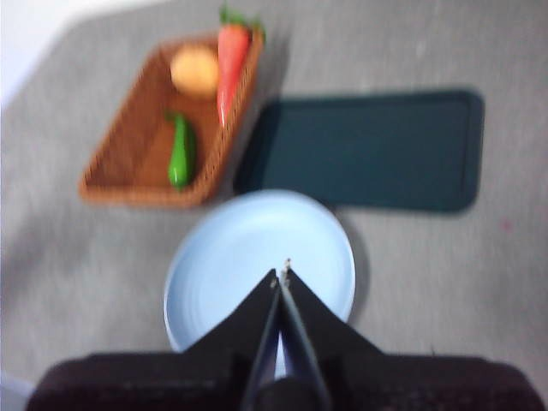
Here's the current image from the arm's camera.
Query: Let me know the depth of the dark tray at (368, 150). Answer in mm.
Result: ~432 millimeters.
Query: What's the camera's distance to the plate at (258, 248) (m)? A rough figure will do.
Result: ~0.42 meters.
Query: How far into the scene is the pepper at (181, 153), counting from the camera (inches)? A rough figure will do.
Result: ~19 inches.
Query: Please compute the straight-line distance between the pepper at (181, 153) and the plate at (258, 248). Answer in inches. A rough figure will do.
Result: ~6 inches.
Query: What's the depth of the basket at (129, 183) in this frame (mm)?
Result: ~531 millimeters.
